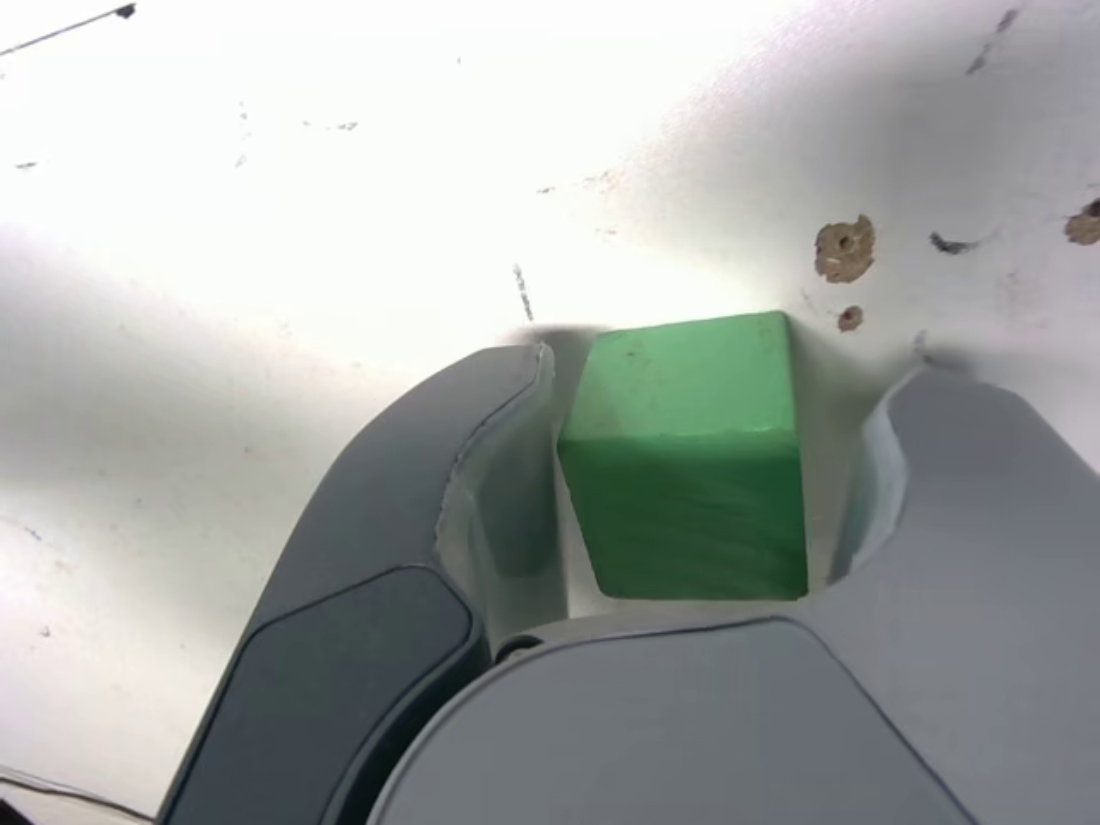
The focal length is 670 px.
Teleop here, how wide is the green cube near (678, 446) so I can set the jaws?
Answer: Roughly 0.039 m.
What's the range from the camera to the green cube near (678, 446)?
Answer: Roughly 0.111 m.
